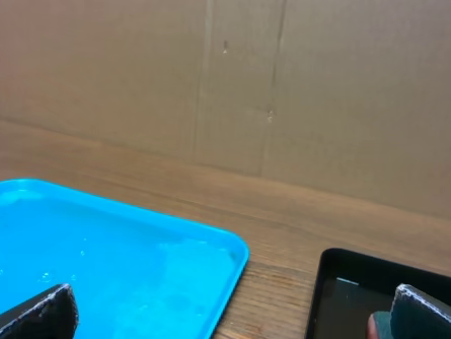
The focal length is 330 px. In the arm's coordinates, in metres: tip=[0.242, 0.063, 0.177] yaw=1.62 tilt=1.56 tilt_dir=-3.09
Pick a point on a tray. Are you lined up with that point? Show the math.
Tray: pixel (28, 234)
Spot straight below the gripper: below the picture
Offset right in the picture ≈ -0.245 m
Offset up in the picture ≈ 0.276 m
Picture right, in the arm's axes = (cos(yaw), sin(yaw)) = (cos(1.62), sin(1.62)) = (-0.049, 0.999)
Picture up, in the arm's axes = (-sin(yaw), cos(yaw)) = (-0.999, -0.049)
Move = offset right × picture right + offset up × picture up = -0.245 × (-0.049, 0.999) + 0.276 × (-0.999, -0.049) = (-0.264, -0.258) m
Target = tip + move = (0.242, 0.063) + (-0.264, -0.258) = (-0.022, -0.195) m
Length of the move = √((-0.264)² + (-0.258)²) = 0.369 m
Lined up (within 0.02 m)? 0.369 ≥ 0.02, so no
